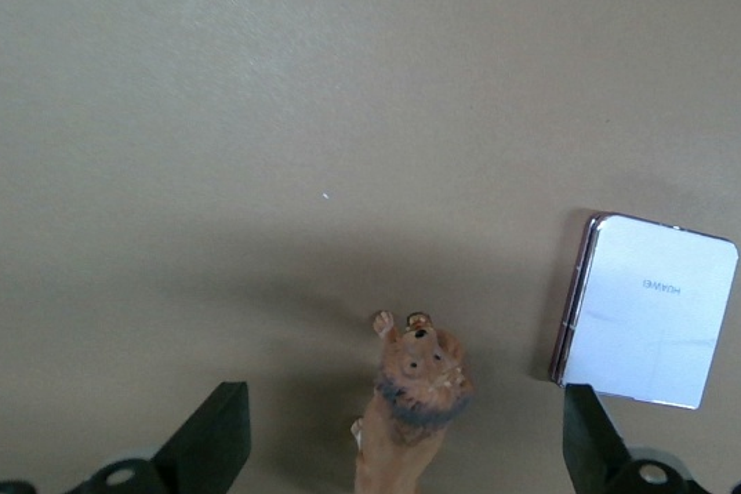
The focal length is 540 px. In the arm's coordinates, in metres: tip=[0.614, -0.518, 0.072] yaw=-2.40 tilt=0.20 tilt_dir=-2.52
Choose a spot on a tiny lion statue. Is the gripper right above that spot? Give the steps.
Tiny lion statue: pixel (424, 384)
Where the gripper would land: (403, 380)
Offset right in the picture ~ 0.007 m
Offset up in the picture ~ -0.001 m
Picture right, in the arm's axes = (cos(yaw), sin(yaw)) = (cos(-2.40), sin(-2.40)) = (-0.737, -0.675)
Picture up, in the arm's axes = (-sin(yaw), cos(yaw)) = (0.675, -0.737)
Move = offset right * picture right + offset up * picture up = 0.007 * (-0.737, -0.675) + (-0.001) * (0.675, -0.737) = (-0.006, -0.004) m
Target = tip + move = (0.614, -0.518) + (-0.006, -0.004) = (0.608, -0.522) m
Length of the move = sqrt((-0.006)**2 + (-0.004)**2) = 0.007 m
Lined up (within 0.02 m)? 0.007 < 0.02, so yes
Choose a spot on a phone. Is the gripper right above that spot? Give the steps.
Phone: pixel (650, 287)
Where the gripper would land: (403, 380)
Offset right in the picture ~ 0.123 m
Offset up in the picture ~ 0.007 m
Picture right, in the arm's axes = (cos(yaw), sin(yaw)) = (cos(-2.40), sin(-2.40)) = (-0.737, -0.675)
Picture up, in the arm's axes = (-sin(yaw), cos(yaw)) = (0.675, -0.737)
Move = offset right * picture right + offset up * picture up = 0.123 * (-0.737, -0.675) + 0.007 * (0.675, -0.737) = (-0.086, -0.088) m
Target = tip + move = (0.614, -0.518) + (-0.086, -0.088) = (0.528, -0.606) m
Length of the move = sqrt((-0.086)**2 + (-0.088)**2) = 0.123 m
Lined up (within 0.02 m)? 0.123 >= 0.02, so no
